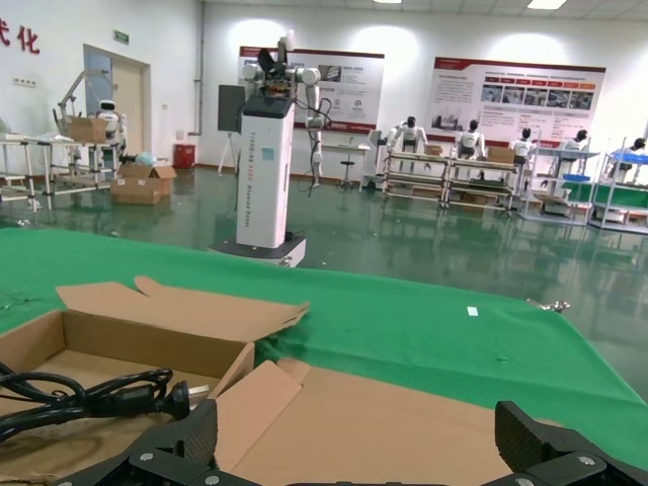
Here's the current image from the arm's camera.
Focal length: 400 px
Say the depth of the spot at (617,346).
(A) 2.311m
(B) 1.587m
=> A
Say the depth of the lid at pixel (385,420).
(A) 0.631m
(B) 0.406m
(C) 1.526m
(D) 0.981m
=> B
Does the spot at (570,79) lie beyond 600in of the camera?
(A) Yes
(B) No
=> B
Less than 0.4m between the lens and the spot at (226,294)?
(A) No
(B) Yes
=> A
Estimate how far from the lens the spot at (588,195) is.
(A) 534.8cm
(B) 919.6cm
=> A
